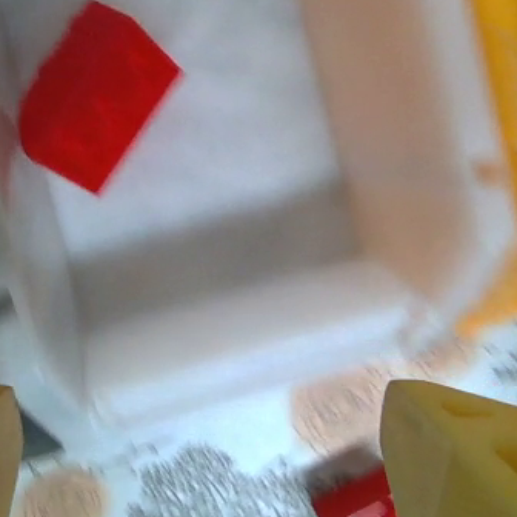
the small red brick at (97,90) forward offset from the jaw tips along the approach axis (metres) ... 0.094
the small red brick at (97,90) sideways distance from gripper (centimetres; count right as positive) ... -2.8
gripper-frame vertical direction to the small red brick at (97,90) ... up
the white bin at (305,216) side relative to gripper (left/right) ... right
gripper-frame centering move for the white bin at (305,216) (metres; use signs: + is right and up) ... 0.038, -0.027
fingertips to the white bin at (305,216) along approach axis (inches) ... 4.5
